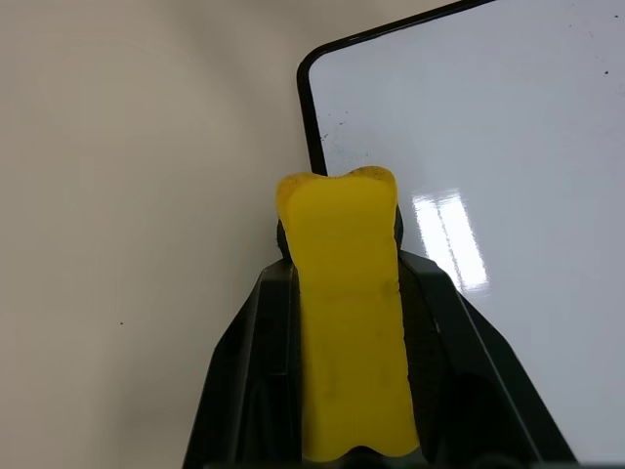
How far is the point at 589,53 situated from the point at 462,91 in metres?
0.038

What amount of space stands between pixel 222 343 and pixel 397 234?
46 millimetres

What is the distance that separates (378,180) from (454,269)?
1.35 inches

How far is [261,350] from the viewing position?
64mm

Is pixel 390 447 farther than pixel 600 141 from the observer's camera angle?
No

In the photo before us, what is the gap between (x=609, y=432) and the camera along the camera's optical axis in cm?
8.5

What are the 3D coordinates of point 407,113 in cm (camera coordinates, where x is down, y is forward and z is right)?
(-3.6, 11.6, 3.0)

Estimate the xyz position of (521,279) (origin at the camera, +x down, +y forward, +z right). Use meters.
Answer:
(0.012, 0.098, 0.055)

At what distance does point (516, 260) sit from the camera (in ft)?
0.326

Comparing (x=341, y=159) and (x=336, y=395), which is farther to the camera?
(x=341, y=159)

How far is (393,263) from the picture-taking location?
0.084 metres

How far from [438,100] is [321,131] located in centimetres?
3.6

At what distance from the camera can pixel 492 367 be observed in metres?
0.061

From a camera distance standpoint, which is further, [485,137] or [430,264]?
[485,137]

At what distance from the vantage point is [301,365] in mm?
79

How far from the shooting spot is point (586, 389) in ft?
0.288

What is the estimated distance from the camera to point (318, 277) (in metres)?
0.084

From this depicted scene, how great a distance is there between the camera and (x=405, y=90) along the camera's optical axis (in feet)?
0.386

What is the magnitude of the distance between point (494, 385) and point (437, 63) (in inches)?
3.83

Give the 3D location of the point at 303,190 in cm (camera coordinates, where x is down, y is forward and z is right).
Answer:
(-1.0, 8.9, -0.1)

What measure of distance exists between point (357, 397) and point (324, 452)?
0.041 ft
